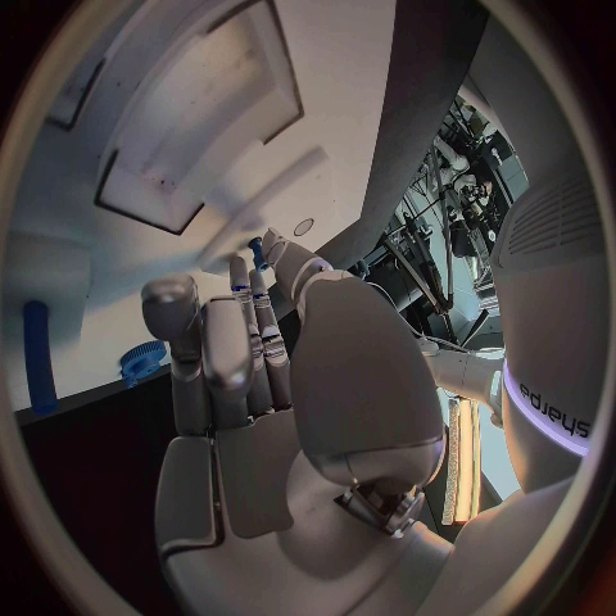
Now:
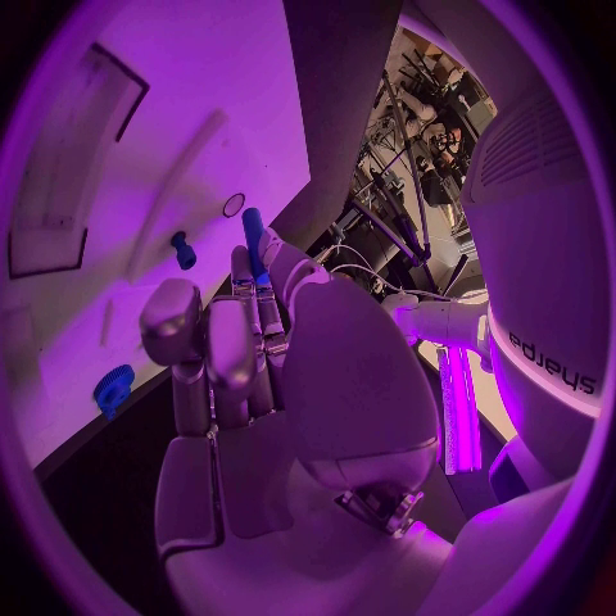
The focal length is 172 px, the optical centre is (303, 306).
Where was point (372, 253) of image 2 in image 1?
[395, 293]
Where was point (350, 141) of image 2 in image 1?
[398, 189]
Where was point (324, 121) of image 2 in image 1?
[384, 172]
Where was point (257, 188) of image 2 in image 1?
[323, 217]
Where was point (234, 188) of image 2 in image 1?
[309, 214]
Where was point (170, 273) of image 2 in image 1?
hidden
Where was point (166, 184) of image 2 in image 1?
[264, 193]
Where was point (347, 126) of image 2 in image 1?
[398, 177]
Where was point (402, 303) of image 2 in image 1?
[423, 348]
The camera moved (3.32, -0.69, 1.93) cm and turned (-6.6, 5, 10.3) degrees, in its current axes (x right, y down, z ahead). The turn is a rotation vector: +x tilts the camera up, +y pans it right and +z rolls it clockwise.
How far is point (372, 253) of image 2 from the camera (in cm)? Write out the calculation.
Match in image 1: (395, 293)
Lens distortion: too large to triangulate
Estimated depth ≈ 137.6 cm
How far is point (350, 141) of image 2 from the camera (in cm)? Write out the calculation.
Match in image 1: (398, 189)
Lens distortion: too large to triangulate
Estimated depth ≈ 20.7 cm
